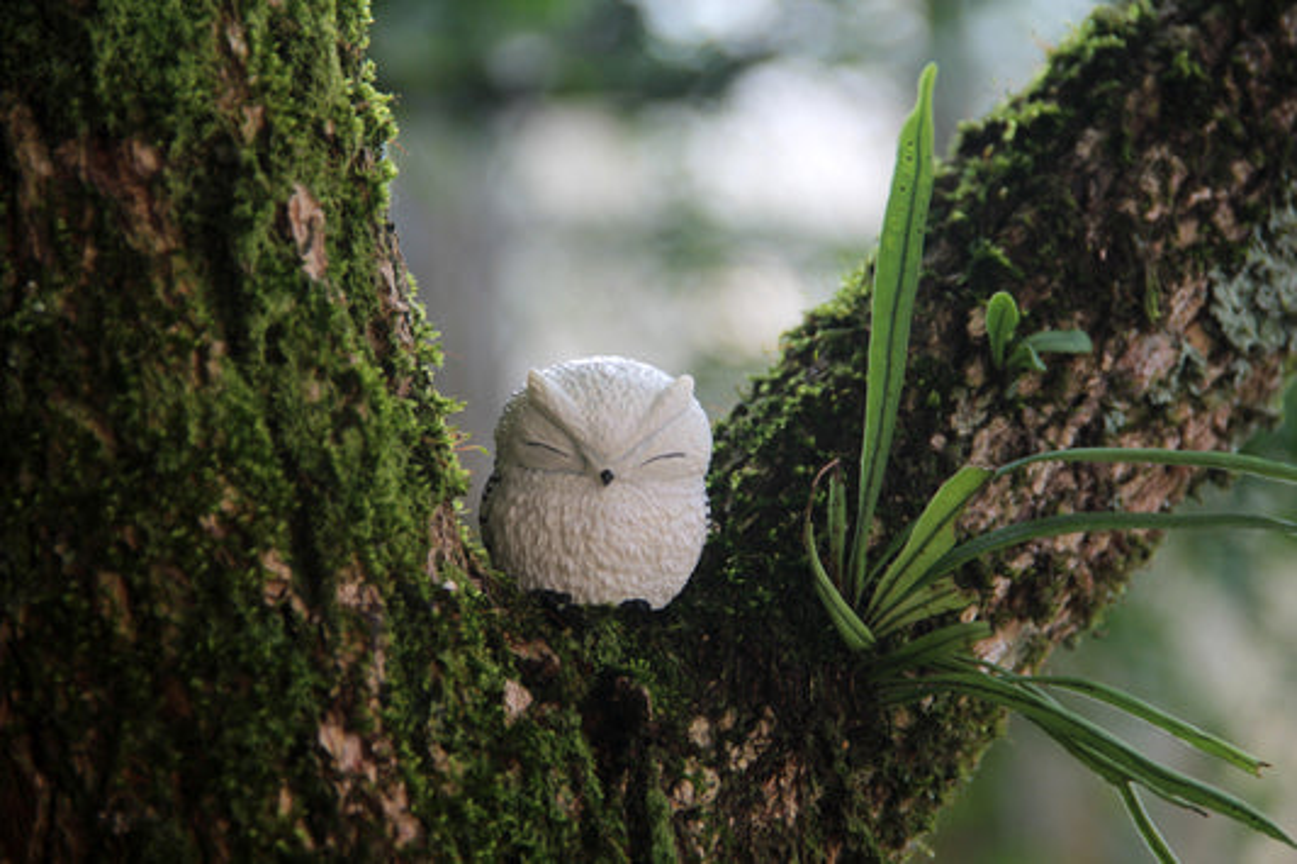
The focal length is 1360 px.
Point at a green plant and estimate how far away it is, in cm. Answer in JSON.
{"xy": [1030, 344], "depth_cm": 30.0}
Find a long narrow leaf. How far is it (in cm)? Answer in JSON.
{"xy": [891, 307], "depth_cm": 28.7}
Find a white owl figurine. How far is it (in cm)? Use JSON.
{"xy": [599, 483], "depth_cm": 29.3}
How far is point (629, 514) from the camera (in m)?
0.290
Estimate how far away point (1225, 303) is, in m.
0.326
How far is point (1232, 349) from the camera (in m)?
0.328
